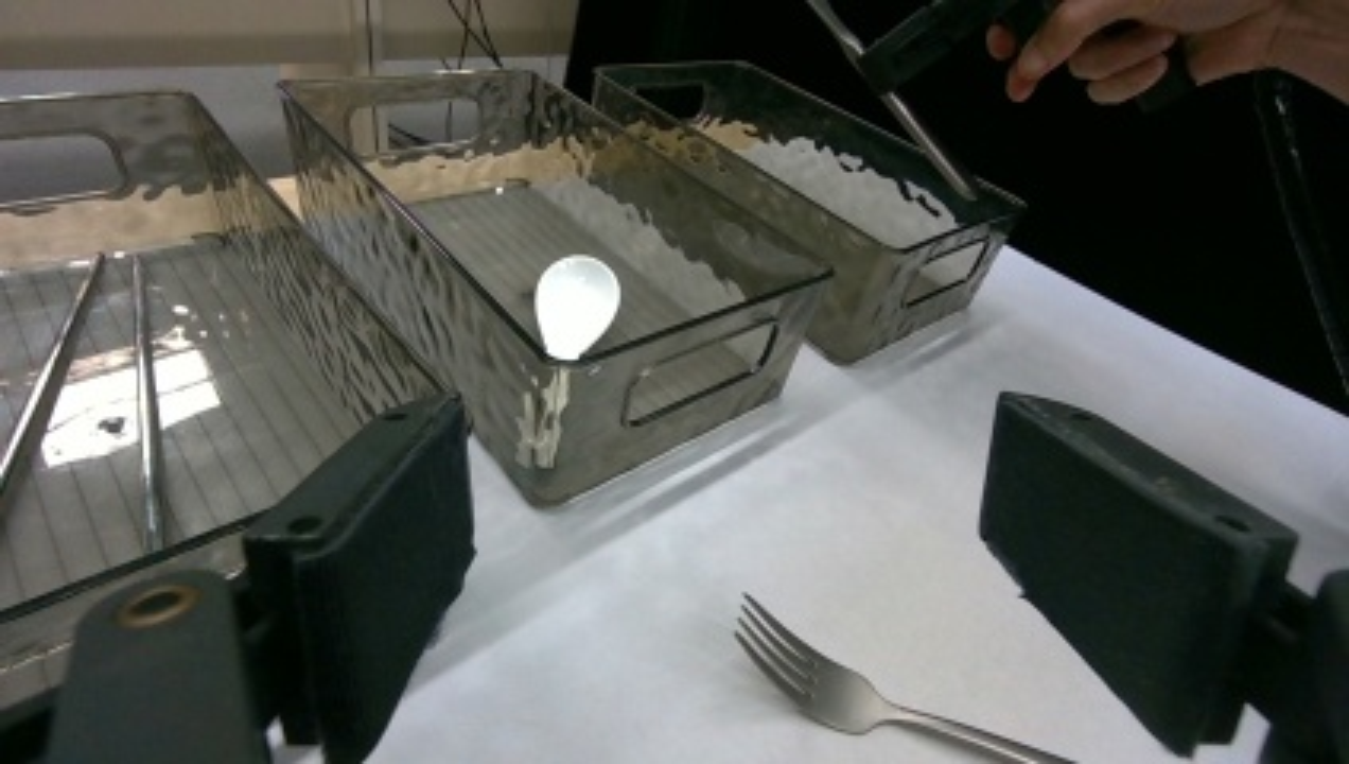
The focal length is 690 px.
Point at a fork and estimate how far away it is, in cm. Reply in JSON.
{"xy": [835, 695], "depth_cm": 23.3}
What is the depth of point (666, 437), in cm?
29.8
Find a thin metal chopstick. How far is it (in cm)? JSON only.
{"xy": [27, 437], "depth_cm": 24.8}
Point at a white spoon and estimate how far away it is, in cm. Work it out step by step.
Pixel: (577, 281)
Endpoints: (536, 307), (615, 307)
Size in the image = 615 − 536 = 79 px
Actual size ≈ 4.0 cm
Distance = focal length × actual size / size in the image = 690 × 4.0 / 79 = 34.9 cm
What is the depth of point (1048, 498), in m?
0.08
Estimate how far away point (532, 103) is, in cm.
44.2
